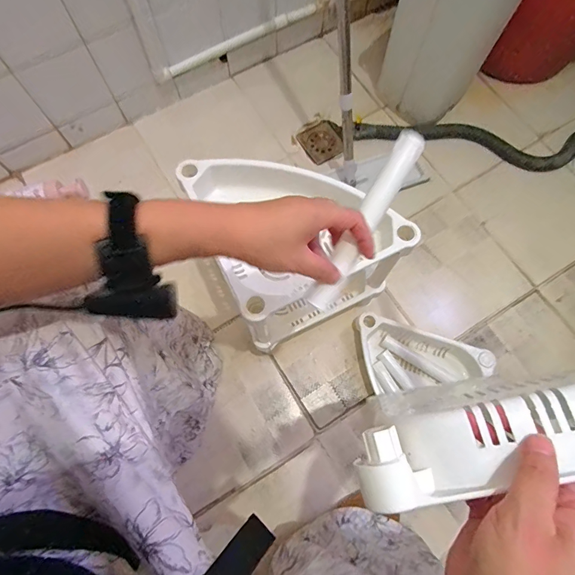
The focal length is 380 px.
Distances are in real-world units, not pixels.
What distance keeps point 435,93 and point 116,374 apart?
3.391 ft

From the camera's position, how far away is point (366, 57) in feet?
3.67

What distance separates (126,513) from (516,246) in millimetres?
975

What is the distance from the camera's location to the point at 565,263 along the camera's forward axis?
92.6 cm

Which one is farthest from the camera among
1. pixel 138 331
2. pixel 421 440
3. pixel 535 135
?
pixel 535 135

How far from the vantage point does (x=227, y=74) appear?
107.1 centimetres

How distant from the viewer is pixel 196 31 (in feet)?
3.03

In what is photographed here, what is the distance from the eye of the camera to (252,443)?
77.5 cm

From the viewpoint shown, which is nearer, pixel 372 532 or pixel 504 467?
pixel 504 467

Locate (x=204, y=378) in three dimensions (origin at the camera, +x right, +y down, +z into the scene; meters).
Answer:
(-0.167, 0.181, 0.765)

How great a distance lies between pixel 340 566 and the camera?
1.540ft

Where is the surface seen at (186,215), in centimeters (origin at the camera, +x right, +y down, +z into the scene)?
(-7.6, -5.4, 28.7)

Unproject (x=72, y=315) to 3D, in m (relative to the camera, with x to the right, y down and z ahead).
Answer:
(-0.208, 0.027, 0.369)

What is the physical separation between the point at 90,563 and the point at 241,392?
0.44 meters

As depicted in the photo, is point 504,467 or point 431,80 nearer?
point 504,467

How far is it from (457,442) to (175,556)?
0.799 ft

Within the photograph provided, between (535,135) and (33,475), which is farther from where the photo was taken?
(535,135)

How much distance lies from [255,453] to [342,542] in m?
0.23

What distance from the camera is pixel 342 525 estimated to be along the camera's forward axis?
659mm

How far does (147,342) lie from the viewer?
1.607 ft

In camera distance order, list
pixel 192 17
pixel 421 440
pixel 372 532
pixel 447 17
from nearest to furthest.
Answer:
pixel 421 440, pixel 372 532, pixel 447 17, pixel 192 17

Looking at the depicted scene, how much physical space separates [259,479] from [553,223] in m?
0.92

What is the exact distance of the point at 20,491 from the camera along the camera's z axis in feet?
1.15
